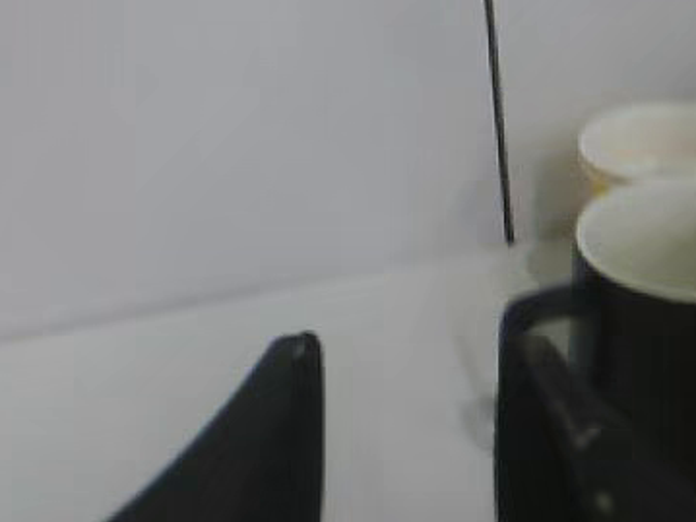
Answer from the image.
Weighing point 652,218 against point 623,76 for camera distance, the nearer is point 652,218.
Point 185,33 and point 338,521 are 8.6 inches apart.
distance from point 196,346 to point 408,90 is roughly 6.2 inches
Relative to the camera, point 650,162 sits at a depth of 16.6 inches.
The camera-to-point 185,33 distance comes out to 16.8 inches.
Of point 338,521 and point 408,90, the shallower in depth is point 338,521.
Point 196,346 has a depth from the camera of 18.3 inches.
